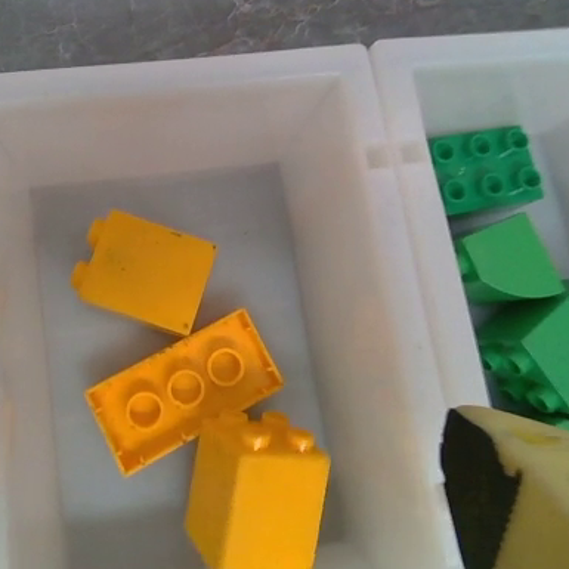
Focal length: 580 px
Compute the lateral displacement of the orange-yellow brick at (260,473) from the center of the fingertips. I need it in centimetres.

Close to 1.4 centimetres to the right.

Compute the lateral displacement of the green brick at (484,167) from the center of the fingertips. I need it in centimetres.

Close to 10.4 centimetres to the right.

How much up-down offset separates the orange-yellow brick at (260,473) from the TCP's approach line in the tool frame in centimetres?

That's 6.5 centimetres down, gripper frame.

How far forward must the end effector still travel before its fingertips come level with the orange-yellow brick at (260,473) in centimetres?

I'd say 5.0 centimetres.

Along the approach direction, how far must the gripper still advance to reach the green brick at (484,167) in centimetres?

About 14.4 centimetres.

